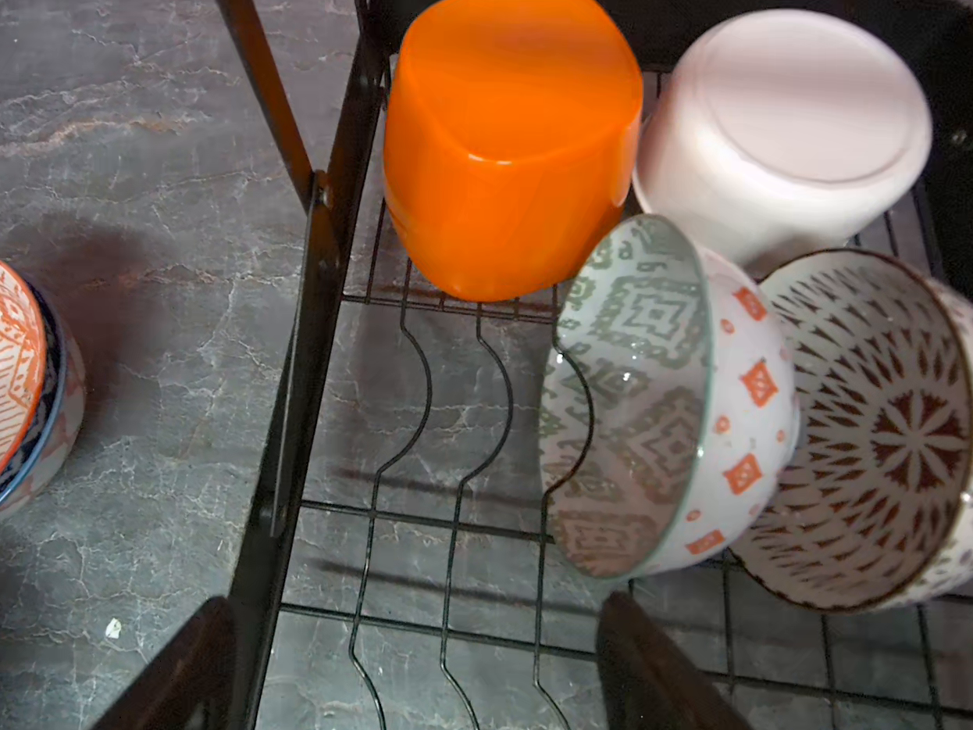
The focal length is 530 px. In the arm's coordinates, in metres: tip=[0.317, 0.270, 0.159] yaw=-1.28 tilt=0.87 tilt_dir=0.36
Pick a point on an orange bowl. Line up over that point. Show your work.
Orange bowl: pixel (505, 133)
Going straight down, the gripper lands at: (434, 593)
Gap right in the picture ≈ 0.033 m
Gap up in the picture ≈ 0.142 m
Picture right, in the arm's axes = (cos(yaw), sin(yaw)) = (cos(-1.28), sin(-1.28)) = (0.287, -0.958)
Picture up, in the arm's axes = (-sin(yaw), cos(yaw)) = (0.958, 0.287)
Move = gap right · picture right + gap up · picture up = 0.033 · (0.287, -0.958) + 0.142 · (0.958, 0.287) = (0.146, 0.009) m
Goal = tip + move = (0.317, 0.270) + (0.146, 0.009) = (0.463, 0.279) m
Length of the move = √(0.146² + 0.009²) = 0.146 m
Already lined up (within 0.02 m)? 0.146 ≥ 0.02, so no
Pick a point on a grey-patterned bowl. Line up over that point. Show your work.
Grey-patterned bowl: pixel (634, 393)
Going straight down, the gripper lands at: (434, 593)
Gap right in the picture ≈ 0.091 m
Gap up in the picture ≈ 0.074 m
Picture right, in the arm's axes = (cos(yaw), sin(yaw)) = (cos(-1.28), sin(-1.28)) = (0.287, -0.958)
Picture up, in the arm's axes = (-sin(yaw), cos(yaw)) = (0.958, 0.287)
Move = gap right · picture right + gap up · picture up = 0.091 · (0.287, -0.958) + 0.074 · (0.958, 0.287) = (0.097, -0.066) m
Goal = tip + move = (0.317, 0.270) + (0.097, -0.066) = (0.414, 0.204) m
Length of the move = √(0.097² + (-0.066)²) = 0.117 m
Already lined up (within 0.02 m)? 0.117 ≥ 0.02, so no
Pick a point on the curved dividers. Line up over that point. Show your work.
Curved dividers: pixel (511, 405)
Going straight down, the gripper lands at: (434, 593)
Gap right in the picture ≈ 0.040 m
Gap up in the picture ≈ 0.077 m
Picture right, in the arm's axes = (cos(yaw), sin(yaw)) = (cos(-1.28), sin(-1.28)) = (0.287, -0.958)
Picture up, in the arm's axes = (-sin(yaw), cos(yaw)) = (0.958, 0.287)
Move = gap right · picture right + gap up · picture up = 0.040 · (0.287, -0.958) + 0.077 · (0.958, 0.287) = (0.085, -0.016) m
Goal = tip + move = (0.317, 0.270) + (0.085, -0.016) = (0.402, 0.254) m
Length of the move = √(0.085² + (-0.016)²) = 0.086 m
Already lined up (within 0.02 m)? 0.086 ≥ 0.02, so no
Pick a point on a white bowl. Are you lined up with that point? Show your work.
White bowl: pixel (780, 125)
Going straight down, the gripper lands at: (434, 593)
Gap right in the picture ≈ 0.146 m
Gap up in the picture ≈ 0.161 m
Picture right, in the arm's axes = (cos(yaw), sin(yaw)) = (cos(-1.28), sin(-1.28)) = (0.287, -0.958)
Picture up, in the arm's axes = (-sin(yaw), cos(yaw)) = (0.958, 0.287)
Move = gap right · picture right + gap up · picture up = 0.146 · (0.287, -0.958) + 0.161 · (0.958, 0.287) = (0.196, -0.094) m
Goal = tip + move = (0.317, 0.270) + (0.196, -0.094) = (0.513, 0.176) m
Length of the move = √(0.196² + (-0.094)²) = 0.217 m
Lined up (within 0.02 m)? 0.217 ≥ 0.02, so no
